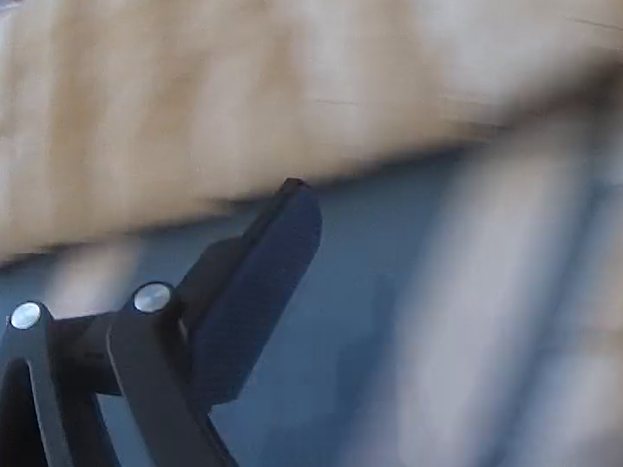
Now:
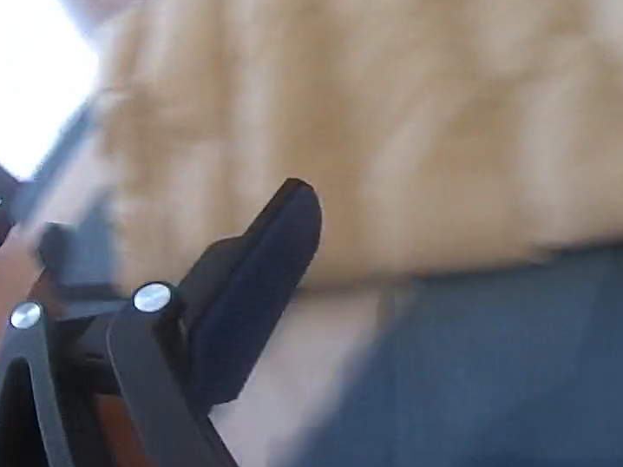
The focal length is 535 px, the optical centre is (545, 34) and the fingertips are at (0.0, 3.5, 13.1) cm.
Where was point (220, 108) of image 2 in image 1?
[21, 109]
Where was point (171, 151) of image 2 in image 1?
out of view
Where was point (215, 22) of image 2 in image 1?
[22, 39]
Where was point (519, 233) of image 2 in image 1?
[191, 189]
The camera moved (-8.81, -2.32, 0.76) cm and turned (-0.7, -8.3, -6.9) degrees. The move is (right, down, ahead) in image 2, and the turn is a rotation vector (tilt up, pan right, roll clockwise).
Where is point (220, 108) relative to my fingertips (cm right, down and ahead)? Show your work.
Match in image 1: (21, 109)
Lens distortion: too large to triangulate
Estimated depth ≈ 17.2 cm
Right of the camera ≈ -12.1 cm
Down from the camera ≈ 2.8 cm
From the fingertips = (right, down, depth) - fingertips = (-12.1, 2.8, 17.2) - (0.0, 3.5, 13.1) = (-12.1, -0.7, 4.1) cm
Between the fingers? no
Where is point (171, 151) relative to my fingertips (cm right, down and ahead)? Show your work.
Match in image 1: out of view, so can't triangulate
Estimated depth ≈ 15.8 cm
Right of the camera ≈ -13.7 cm
Down from the camera ≈ 4.3 cm
From the fingertips = (right, down, depth) - fingertips = (-13.7, 4.3, 15.8) - (0.0, 3.5, 13.1) = (-13.7, 0.8, 2.7) cm
Between the fingers? no
